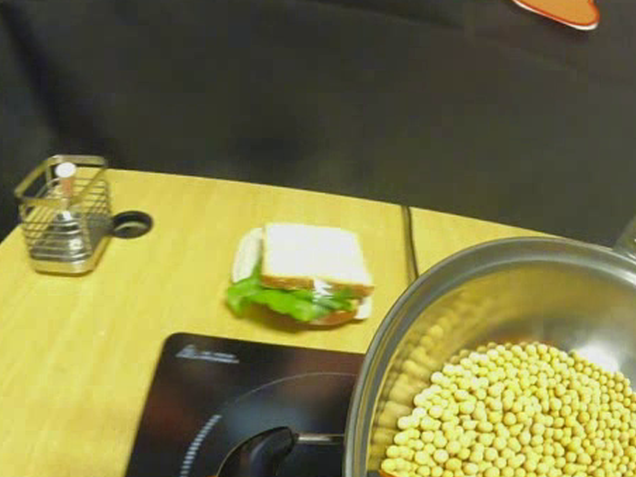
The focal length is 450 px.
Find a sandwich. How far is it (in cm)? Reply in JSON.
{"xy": [299, 261], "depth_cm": 43.3}
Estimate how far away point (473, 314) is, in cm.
22.6
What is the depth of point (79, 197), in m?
0.378
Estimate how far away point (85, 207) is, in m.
0.394
